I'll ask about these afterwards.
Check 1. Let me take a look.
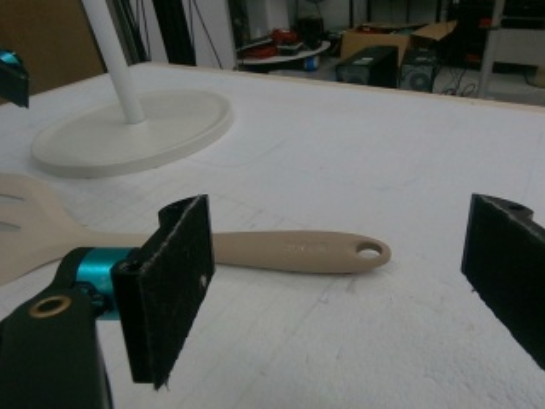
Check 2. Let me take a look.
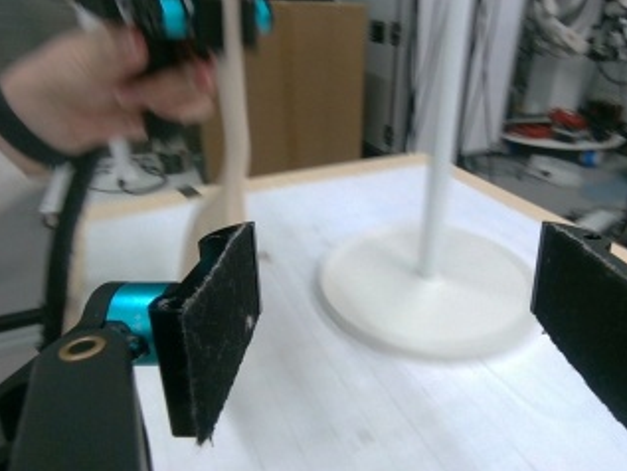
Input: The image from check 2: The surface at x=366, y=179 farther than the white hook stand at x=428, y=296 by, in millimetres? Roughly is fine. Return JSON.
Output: {"result_mm": 276}
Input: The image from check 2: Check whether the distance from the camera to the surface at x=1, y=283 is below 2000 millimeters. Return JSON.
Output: {"result": true}
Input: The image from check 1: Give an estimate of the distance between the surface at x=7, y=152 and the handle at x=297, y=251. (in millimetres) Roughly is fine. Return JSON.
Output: {"result_mm": 372}
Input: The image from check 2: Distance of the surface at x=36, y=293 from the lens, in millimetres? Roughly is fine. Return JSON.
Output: {"result_mm": 1514}
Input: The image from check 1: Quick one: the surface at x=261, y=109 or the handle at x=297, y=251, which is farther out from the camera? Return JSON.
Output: {"result": "surface at x=261, y=109"}
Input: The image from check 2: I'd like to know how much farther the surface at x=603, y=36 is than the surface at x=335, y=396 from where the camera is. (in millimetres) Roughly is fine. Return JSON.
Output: {"result_mm": 2163}
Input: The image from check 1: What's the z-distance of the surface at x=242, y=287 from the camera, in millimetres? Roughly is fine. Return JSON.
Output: {"result_mm": 204}
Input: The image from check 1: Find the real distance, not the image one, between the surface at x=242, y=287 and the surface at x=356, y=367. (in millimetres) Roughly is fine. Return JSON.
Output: {"result_mm": 75}
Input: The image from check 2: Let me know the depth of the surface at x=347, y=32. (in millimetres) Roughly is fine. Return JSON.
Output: {"result_mm": 1769}
